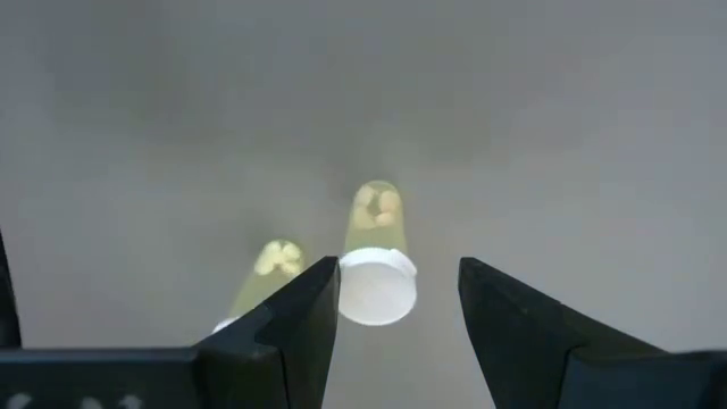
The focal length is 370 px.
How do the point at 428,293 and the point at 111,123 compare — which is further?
the point at 428,293

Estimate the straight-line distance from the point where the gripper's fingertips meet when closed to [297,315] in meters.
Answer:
0.046

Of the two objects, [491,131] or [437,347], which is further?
[437,347]

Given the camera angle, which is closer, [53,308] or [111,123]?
[111,123]

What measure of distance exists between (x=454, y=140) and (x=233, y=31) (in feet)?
0.310

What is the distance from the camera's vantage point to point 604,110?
5.58 inches

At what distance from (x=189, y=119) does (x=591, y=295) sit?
0.681ft

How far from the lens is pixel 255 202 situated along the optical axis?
0.555ft

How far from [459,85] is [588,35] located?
0.155 feet

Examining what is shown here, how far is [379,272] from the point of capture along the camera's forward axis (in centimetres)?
10.4

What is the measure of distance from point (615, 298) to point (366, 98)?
0.527ft

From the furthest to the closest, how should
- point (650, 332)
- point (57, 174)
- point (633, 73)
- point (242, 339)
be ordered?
1. point (650, 332)
2. point (57, 174)
3. point (633, 73)
4. point (242, 339)

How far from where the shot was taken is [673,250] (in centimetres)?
17.1

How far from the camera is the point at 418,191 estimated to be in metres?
0.163

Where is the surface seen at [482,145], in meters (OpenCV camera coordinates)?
(0.048, -0.025, 0.151)

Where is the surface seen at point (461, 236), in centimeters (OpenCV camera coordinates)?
(4.5, 1.4, 17.3)

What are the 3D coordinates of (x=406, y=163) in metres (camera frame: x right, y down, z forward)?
(0.017, -0.019, 0.157)

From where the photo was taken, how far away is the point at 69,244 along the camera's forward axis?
0.186 meters

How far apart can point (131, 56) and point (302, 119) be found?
69 mm

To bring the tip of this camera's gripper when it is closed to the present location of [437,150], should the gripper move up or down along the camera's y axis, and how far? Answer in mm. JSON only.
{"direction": "up", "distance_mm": 43}

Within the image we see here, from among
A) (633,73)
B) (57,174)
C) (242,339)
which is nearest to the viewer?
(242,339)

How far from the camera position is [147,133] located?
0.155m

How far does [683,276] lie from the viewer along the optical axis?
177 millimetres

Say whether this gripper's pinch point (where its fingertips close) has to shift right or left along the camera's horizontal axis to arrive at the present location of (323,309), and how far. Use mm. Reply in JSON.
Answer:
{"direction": "left", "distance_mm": 20}

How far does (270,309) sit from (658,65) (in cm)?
15.7

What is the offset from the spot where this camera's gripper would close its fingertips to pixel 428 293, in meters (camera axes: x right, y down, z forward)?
(0.022, 0.025, 0.081)

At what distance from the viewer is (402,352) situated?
0.699 ft
